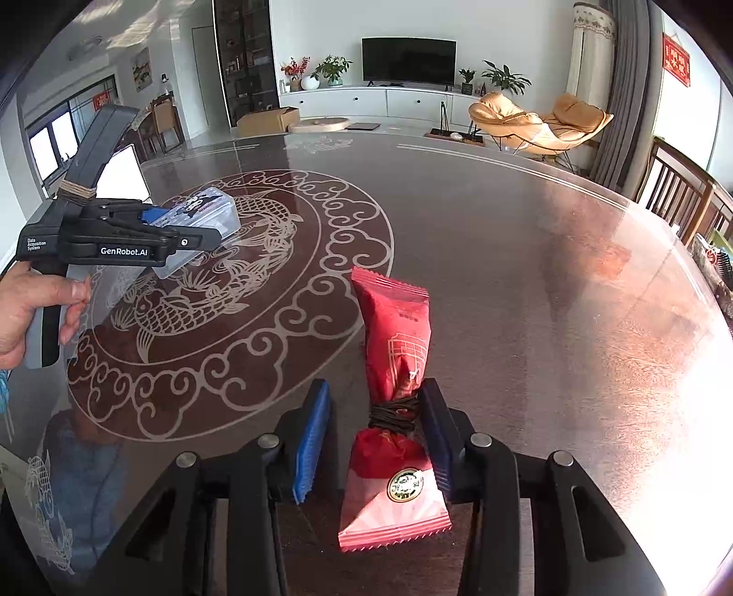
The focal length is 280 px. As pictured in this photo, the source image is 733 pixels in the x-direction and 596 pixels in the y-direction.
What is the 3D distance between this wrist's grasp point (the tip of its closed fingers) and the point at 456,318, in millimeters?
67

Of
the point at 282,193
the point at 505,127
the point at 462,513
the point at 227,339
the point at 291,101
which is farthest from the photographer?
the point at 291,101

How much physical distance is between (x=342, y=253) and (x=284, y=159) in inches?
10.05

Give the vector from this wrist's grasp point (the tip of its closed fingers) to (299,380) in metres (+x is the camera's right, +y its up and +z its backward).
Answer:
(-0.037, 0.003, -0.008)

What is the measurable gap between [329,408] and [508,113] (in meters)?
2.193

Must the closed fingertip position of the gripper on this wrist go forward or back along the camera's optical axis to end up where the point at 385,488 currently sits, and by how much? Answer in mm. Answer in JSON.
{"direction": "back", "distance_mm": 47}

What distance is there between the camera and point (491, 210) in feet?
0.787

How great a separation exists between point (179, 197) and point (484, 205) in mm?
387

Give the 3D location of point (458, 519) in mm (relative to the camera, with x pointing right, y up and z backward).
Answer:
(37, -86, -92)

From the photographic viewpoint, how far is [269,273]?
188mm

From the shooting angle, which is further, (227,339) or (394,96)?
(394,96)

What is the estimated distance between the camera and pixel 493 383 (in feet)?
0.436

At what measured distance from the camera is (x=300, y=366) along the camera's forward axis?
0.142 m

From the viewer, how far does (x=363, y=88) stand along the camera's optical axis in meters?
2.078

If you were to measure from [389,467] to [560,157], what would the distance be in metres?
2.392

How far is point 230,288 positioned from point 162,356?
0.068 m

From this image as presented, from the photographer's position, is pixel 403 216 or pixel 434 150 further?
pixel 434 150

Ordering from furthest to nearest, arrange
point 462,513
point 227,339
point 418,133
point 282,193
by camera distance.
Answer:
point 418,133 > point 282,193 > point 227,339 > point 462,513

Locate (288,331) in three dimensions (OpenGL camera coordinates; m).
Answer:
(-0.047, -0.010, -0.156)

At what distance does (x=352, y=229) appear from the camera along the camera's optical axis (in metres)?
0.218

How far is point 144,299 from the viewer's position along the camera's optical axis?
0.178 meters

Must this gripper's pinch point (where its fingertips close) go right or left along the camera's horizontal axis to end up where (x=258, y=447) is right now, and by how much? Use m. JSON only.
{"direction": "left", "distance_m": 0.034}

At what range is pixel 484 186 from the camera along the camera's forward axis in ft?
0.906

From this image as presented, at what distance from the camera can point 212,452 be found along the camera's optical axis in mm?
111

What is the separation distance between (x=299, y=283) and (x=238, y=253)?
71mm

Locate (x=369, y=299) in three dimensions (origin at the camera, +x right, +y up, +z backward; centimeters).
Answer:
(-0.1, 0.7, -12.0)

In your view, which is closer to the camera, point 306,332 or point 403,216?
point 306,332
